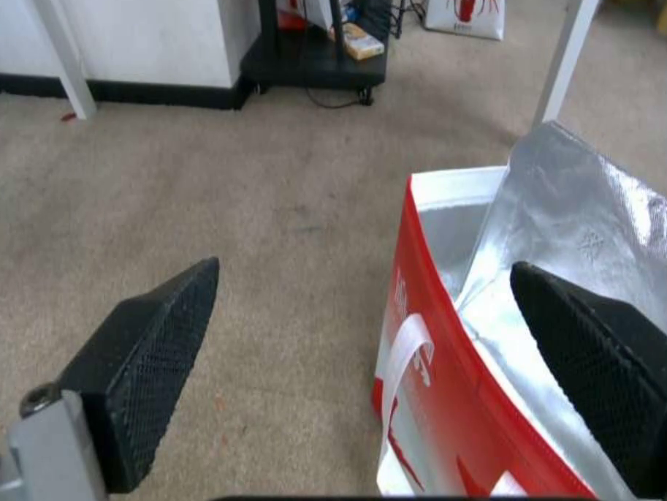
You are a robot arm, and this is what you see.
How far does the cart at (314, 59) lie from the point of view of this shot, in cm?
roughly 103 centimeters
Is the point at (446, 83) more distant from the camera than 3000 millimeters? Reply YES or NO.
NO
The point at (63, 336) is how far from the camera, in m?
roughly 0.56 meters
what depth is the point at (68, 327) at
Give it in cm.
roughly 58 centimeters
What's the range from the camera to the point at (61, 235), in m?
roughly 0.71 meters
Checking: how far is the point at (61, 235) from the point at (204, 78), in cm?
roughly 47 centimeters
